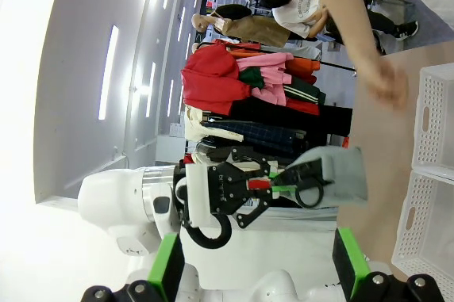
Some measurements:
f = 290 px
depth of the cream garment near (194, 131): 1956 mm
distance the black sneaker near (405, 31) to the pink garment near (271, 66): 1000 mm
